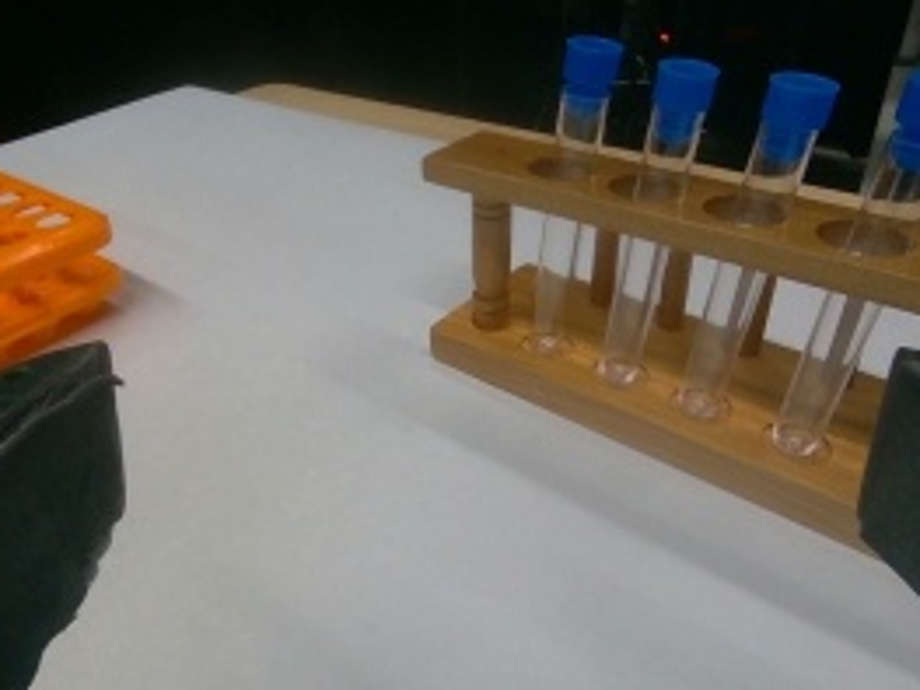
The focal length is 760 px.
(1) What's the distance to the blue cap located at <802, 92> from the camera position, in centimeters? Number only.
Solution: 18.5
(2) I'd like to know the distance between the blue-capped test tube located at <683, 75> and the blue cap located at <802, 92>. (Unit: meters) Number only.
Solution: 0.031
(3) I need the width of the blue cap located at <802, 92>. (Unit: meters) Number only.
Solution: 0.015
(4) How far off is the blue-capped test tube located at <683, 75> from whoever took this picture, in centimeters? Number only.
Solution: 20.4
